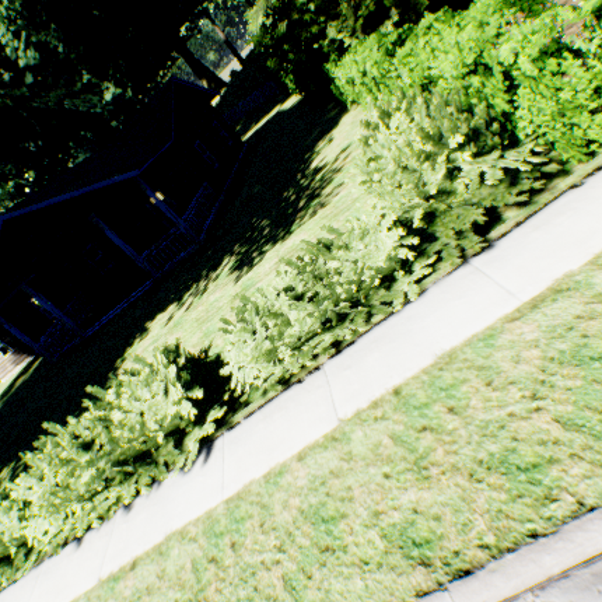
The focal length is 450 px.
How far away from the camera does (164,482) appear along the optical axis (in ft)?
21.4

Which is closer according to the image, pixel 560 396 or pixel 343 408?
pixel 560 396

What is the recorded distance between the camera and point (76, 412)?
12.3 metres

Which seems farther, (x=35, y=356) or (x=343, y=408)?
(x=35, y=356)

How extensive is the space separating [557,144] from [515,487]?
4.06m

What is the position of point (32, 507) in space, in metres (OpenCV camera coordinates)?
(-4.28, 3.28, 6.83)

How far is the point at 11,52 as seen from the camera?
22.7m

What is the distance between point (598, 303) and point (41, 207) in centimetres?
1772

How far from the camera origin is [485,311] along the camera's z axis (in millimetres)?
4889

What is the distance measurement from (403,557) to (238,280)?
27.2ft

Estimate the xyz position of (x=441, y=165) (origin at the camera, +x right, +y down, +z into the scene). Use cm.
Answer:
(173, -170, 576)

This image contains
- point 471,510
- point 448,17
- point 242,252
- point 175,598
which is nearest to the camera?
point 471,510

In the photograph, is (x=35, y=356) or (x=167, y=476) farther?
(x=35, y=356)

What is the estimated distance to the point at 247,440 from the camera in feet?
19.5

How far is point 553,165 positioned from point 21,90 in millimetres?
30849

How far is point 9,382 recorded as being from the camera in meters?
26.1

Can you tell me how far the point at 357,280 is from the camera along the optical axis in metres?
5.92

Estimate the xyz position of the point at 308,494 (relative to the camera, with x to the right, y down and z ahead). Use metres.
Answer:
(0.05, 1.95, 4.62)

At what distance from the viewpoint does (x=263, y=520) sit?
15.6 ft

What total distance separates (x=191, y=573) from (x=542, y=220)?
18.1 feet

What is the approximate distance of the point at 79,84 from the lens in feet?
93.7

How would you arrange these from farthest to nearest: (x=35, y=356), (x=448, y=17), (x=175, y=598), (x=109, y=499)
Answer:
(x=35, y=356) → (x=448, y=17) → (x=109, y=499) → (x=175, y=598)

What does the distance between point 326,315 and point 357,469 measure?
6.67 feet
